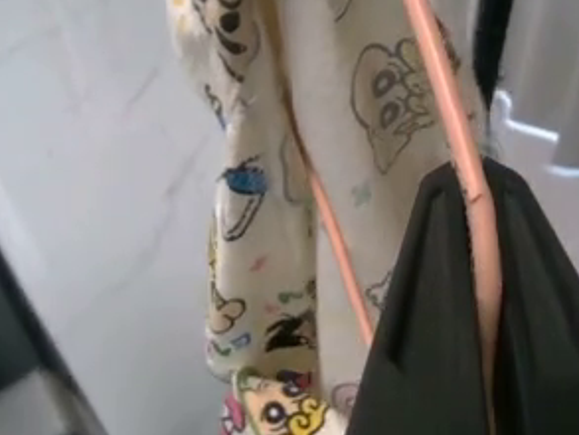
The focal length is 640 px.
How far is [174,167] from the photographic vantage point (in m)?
1.643

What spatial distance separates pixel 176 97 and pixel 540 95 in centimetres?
99.7

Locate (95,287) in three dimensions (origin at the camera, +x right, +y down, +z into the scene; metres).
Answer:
(-0.391, 0.143, 1.412)

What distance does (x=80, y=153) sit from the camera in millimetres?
1700

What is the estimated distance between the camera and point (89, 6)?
2185 millimetres

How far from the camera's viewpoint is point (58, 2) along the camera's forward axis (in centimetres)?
221.3

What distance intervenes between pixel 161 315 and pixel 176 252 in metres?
0.164

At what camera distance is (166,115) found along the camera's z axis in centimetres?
178.4

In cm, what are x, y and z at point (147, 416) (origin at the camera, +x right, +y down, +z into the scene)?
(-24.6, 35.2, 120.2)

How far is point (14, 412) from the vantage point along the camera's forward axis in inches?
16.87

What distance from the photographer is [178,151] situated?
1.682 meters

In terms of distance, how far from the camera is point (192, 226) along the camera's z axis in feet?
4.936

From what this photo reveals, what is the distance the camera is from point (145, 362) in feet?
4.194

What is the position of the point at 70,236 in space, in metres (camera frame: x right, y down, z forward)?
(-0.475, 0.039, 1.517)
